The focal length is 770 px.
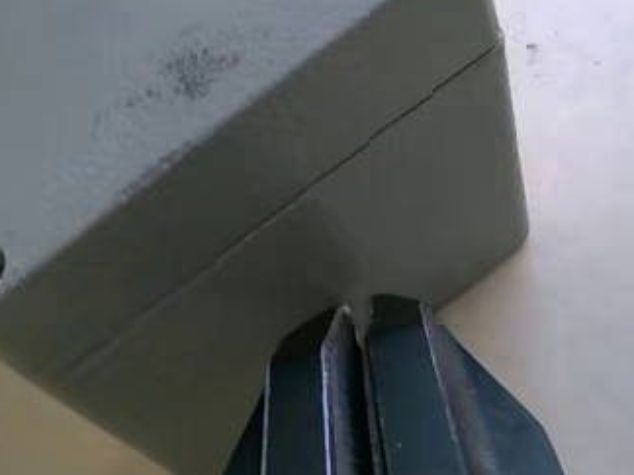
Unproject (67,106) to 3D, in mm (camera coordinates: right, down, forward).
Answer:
(-29, -15, 90)

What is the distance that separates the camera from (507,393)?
0.07 m

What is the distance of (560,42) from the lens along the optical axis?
0.514ft

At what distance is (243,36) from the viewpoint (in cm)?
8.6

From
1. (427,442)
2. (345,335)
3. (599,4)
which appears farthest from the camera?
(599,4)

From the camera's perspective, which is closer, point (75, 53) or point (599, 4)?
point (75, 53)

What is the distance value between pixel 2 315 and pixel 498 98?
0.07 m

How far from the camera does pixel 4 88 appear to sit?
9.7 cm

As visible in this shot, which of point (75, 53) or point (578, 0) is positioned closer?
point (75, 53)

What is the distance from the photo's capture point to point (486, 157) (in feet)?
0.35

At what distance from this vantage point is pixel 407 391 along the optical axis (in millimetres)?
74

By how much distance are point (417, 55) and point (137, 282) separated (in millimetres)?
42

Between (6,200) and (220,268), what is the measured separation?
0.03 m

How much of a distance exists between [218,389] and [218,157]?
0.117 feet

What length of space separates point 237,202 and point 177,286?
0.01 m

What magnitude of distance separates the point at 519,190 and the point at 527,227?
0.054ft

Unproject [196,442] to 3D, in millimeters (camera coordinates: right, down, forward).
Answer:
(-17, 29, 107)

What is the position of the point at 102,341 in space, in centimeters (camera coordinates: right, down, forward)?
(-2.4, 1.2, 8.7)

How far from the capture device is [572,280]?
4.95 inches

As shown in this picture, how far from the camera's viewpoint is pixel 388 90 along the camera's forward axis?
3.63 inches

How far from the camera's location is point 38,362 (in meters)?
0.08

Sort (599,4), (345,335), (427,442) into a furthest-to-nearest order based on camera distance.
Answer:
(599,4), (345,335), (427,442)

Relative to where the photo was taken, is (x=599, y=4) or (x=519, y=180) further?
(x=599, y=4)
